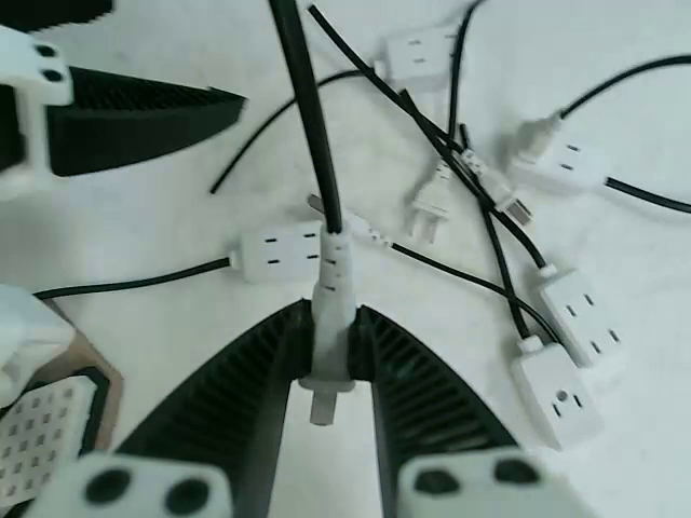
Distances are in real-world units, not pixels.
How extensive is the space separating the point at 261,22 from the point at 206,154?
0.099m

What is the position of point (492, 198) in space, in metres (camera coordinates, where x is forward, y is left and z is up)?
(0.280, -0.087, 0.031)

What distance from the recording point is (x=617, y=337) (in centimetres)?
25.5

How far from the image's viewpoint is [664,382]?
10.40 inches

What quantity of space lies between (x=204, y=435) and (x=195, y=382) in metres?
0.015

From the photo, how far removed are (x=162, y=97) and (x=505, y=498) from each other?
0.459ft

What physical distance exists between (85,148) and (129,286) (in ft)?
0.509

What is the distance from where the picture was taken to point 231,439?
0.085 metres

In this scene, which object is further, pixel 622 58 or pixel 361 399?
pixel 622 58

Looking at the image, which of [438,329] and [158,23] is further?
[158,23]

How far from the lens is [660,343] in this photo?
0.269 m

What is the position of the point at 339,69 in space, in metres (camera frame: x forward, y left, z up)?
(0.314, 0.000, 0.117)

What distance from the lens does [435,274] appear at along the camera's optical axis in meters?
0.281

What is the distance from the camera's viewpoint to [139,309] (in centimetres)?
28.0

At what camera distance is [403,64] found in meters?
0.292

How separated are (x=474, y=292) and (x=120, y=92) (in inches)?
8.11

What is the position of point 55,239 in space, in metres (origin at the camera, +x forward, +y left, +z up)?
(0.289, 0.167, 0.008)

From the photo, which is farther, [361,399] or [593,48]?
[593,48]

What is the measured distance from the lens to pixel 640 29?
1.036ft

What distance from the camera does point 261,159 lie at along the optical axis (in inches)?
11.83

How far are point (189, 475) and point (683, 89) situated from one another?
1.177 feet
